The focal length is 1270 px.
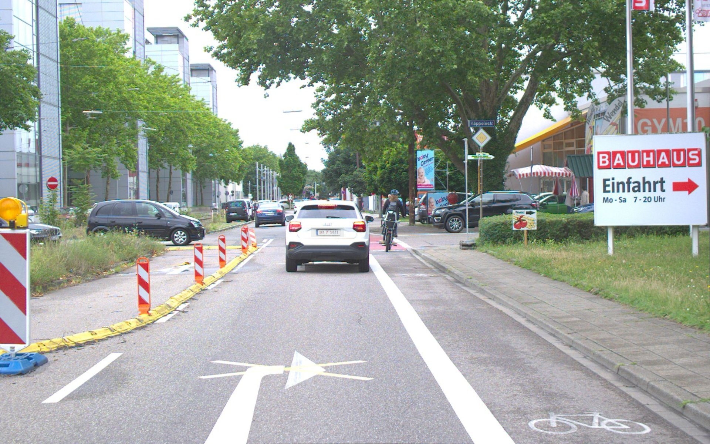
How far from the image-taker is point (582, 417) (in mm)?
8937

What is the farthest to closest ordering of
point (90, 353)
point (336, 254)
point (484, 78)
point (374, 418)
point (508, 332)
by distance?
1. point (484, 78)
2. point (336, 254)
3. point (508, 332)
4. point (90, 353)
5. point (374, 418)

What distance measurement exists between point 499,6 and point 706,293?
41285mm

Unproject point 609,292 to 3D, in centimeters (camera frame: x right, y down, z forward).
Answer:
(364, 105, 1798)

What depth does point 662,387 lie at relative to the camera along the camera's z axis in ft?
32.3

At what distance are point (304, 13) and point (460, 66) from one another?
7922 millimetres

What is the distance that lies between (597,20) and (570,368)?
41387 mm

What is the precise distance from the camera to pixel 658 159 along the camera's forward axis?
2769 cm

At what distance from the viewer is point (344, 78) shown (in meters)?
54.9

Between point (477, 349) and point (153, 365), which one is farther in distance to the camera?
point (477, 349)

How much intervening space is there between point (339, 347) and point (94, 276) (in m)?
13.3

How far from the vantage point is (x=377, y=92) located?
197 ft

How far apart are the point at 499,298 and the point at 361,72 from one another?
36.9m

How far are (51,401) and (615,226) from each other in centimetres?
2016

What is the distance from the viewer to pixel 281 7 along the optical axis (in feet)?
183

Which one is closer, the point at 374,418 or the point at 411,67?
the point at 374,418

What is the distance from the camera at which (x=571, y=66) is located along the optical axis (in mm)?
56055

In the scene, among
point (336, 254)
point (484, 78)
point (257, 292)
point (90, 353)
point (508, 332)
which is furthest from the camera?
point (484, 78)

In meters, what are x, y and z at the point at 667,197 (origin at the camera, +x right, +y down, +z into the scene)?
(6.86, -0.43, 27.61)

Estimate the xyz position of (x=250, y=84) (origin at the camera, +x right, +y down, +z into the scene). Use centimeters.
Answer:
(-451, -583, 5583)

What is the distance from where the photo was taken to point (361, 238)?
2597 cm

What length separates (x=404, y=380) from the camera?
1070cm

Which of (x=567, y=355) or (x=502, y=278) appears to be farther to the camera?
(x=502, y=278)
